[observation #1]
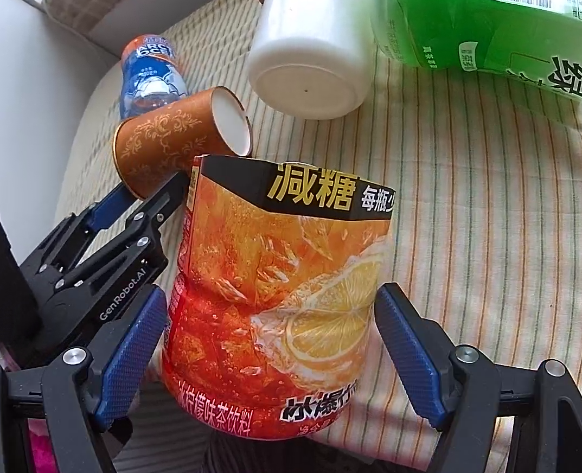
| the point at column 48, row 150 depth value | 48.7 cm. |
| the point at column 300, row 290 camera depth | 9.4 cm. |
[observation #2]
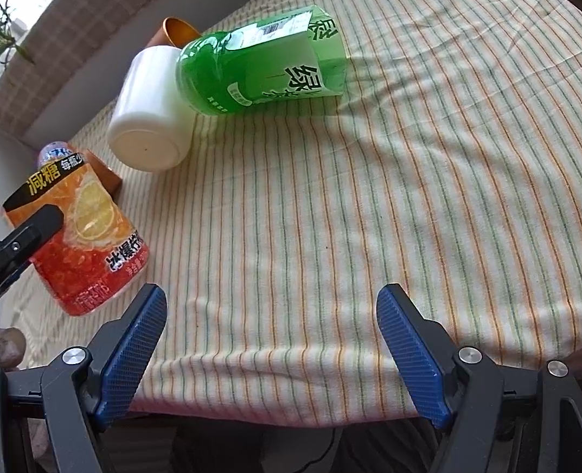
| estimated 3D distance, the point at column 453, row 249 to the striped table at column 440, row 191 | 2.9 cm. |
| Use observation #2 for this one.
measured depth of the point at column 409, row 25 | 19.4 cm. |
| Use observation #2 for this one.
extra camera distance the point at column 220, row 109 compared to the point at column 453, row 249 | 8.9 cm. |
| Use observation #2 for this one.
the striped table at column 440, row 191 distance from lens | 15.0 cm. |
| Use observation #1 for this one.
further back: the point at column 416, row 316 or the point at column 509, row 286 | The point at column 509, row 286. |
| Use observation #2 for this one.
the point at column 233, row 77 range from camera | 20.0 cm. |
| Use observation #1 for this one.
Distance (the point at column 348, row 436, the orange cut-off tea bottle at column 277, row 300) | 10.7 cm. |
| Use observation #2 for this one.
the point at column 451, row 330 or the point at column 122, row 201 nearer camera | The point at column 451, row 330. |
